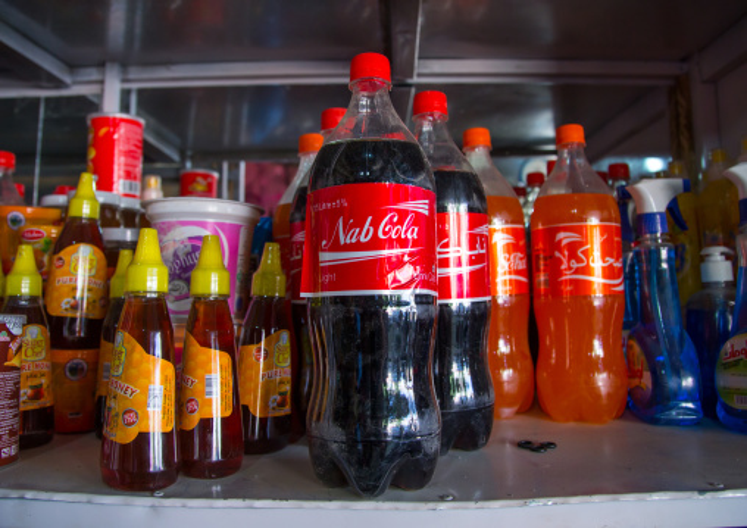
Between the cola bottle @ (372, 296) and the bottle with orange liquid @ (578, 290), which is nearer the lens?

cola bottle

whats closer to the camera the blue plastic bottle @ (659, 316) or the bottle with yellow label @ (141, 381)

bottle with yellow label

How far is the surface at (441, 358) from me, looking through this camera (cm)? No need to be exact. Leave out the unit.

56

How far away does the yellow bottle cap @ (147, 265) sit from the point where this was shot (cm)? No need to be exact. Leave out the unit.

47

